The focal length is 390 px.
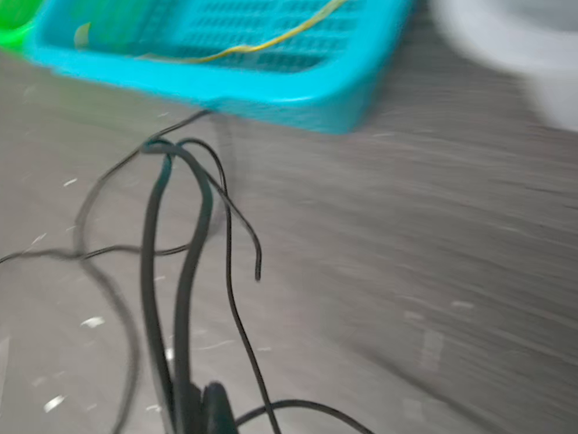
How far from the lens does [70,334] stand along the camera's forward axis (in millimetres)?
287

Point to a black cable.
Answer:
(148,261)

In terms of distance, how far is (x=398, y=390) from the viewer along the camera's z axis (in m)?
0.21

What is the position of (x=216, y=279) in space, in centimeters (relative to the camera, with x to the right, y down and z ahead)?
(-5.0, 3.8, 25.8)

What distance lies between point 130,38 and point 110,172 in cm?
10.9

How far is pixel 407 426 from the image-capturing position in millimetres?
204

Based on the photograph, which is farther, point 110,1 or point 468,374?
point 110,1

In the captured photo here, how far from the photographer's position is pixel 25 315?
1.021 ft

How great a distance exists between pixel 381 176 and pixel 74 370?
0.824 feet

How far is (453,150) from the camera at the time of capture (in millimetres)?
233

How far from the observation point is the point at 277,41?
28.8 centimetres

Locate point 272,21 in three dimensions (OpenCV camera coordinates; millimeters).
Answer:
(-14, -143, 298)

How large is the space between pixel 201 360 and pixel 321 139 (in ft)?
0.49

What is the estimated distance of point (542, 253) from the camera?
0.681 feet

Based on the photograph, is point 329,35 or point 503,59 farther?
point 329,35

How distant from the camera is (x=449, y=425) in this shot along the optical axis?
20.0cm

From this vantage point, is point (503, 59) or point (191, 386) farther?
point (503, 59)
